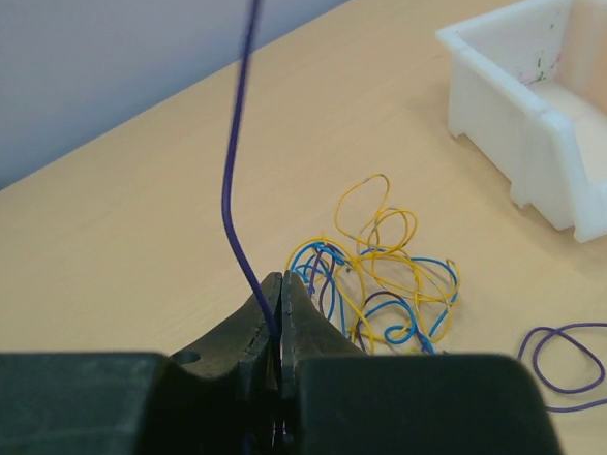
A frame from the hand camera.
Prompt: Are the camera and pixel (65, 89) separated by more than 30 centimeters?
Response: yes

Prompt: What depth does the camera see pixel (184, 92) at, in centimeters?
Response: 52 centimeters

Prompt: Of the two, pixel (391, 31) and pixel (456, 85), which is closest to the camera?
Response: pixel (456, 85)

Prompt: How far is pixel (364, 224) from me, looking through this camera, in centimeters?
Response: 31 centimeters

